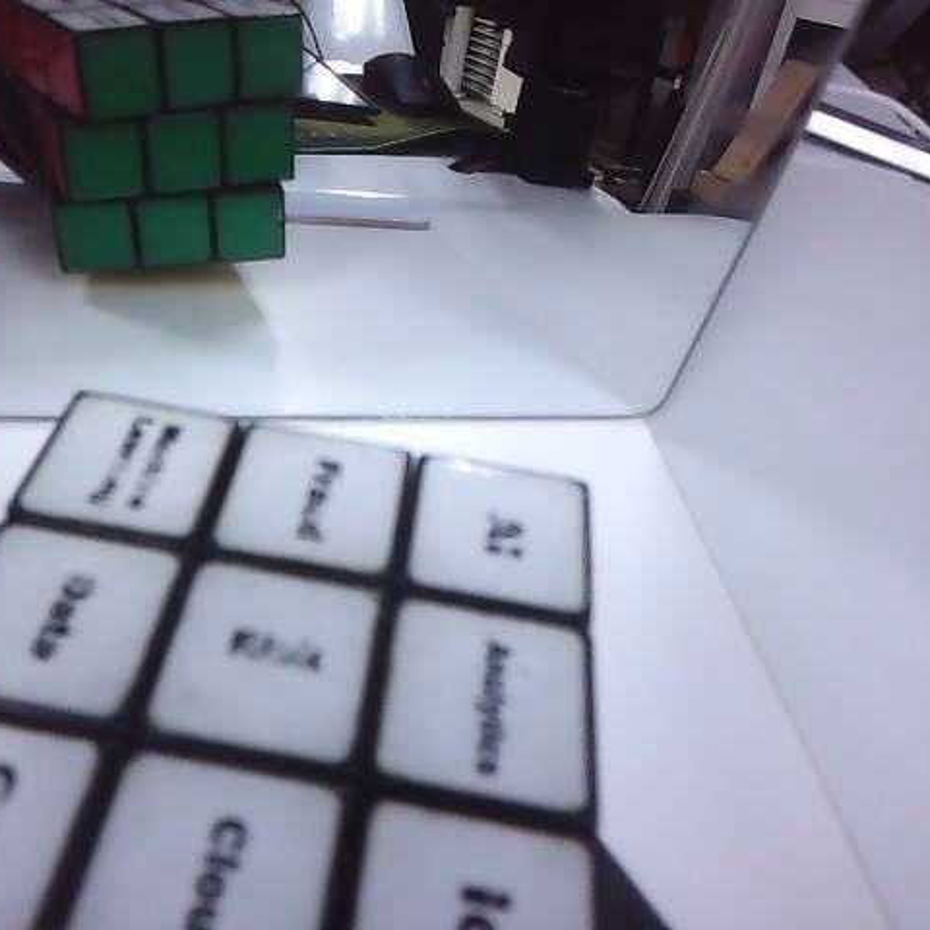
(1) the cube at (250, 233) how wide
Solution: 1.6 centimetres
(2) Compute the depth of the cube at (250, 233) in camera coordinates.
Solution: 21.7 centimetres
